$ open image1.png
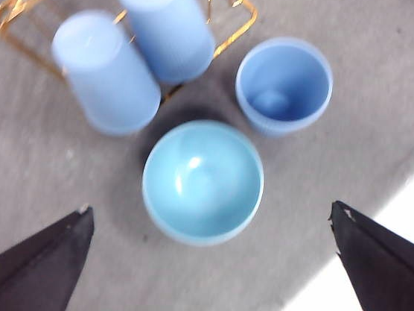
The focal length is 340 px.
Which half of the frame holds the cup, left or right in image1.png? Right
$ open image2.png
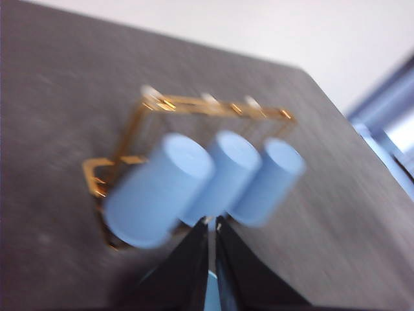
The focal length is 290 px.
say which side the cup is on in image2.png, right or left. Left
